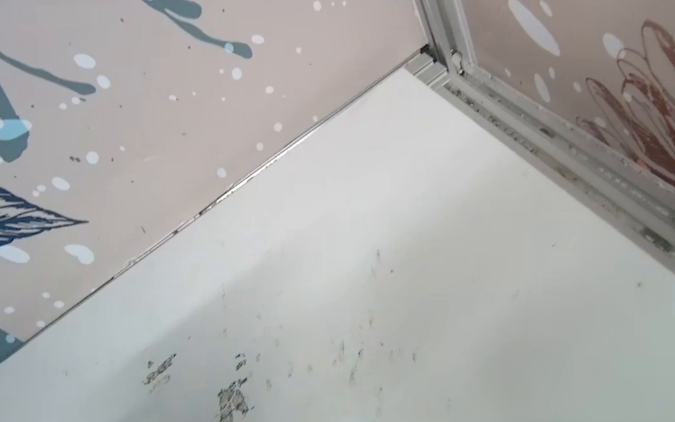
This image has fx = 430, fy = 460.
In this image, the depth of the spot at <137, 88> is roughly 17.7 inches.
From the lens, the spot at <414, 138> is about 15.9 inches away.
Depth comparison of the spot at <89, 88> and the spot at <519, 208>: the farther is the spot at <89, 88>.
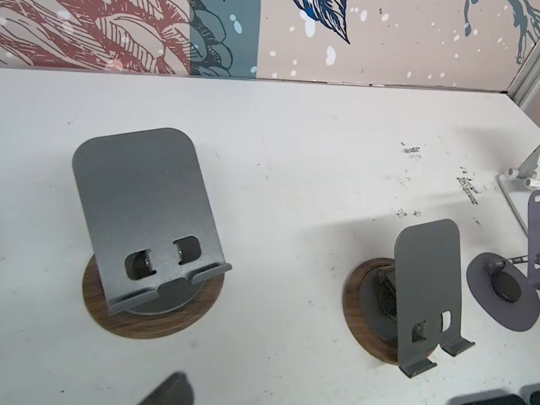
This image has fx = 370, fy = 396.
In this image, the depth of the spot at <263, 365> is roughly 11.2 inches.
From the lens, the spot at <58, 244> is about 13.0 inches away.
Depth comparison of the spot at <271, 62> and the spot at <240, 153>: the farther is the spot at <271, 62>.
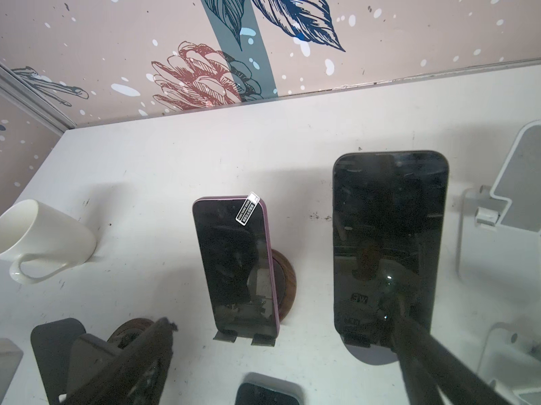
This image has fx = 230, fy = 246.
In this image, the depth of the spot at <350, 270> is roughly 6.9 inches.
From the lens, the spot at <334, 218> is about 6.7 inches away.
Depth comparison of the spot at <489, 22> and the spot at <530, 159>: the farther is the spot at <489, 22>.
